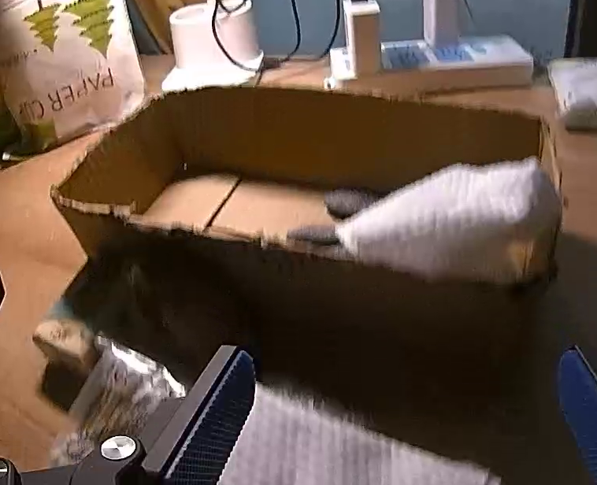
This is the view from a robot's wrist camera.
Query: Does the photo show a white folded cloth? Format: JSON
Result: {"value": true}
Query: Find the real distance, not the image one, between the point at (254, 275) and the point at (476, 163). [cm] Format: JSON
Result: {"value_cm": 14.6}
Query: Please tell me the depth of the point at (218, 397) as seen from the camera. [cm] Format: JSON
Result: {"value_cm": 9.8}
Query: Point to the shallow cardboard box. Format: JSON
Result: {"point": [223, 246]}
